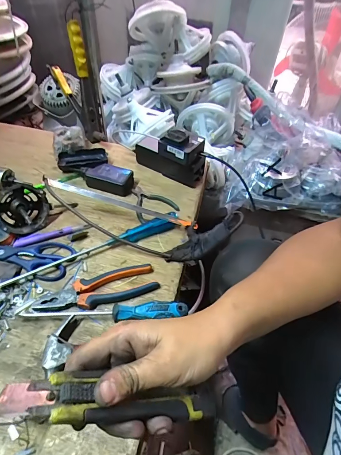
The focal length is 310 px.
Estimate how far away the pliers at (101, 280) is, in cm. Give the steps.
Edges: (34, 303), (151, 272)
Physical size across the view ≈ 19.5 cm
Size in the image = √((151 - 34)² + (303 - 272)²) = 121 px
Depth = focal length · physical size / size in the image = 310 · 19.5 / 121 = 50.0 cm
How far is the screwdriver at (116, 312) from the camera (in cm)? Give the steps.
Edges: (24, 316), (184, 304)
Physical size across the view ≈ 24.0 cm
Size in the image = √((184 - 24)² + (316 - 304)²) = 160 px
Depth = focal length · physical size / size in the image = 310 · 24.0 / 160 = 46.5 cm
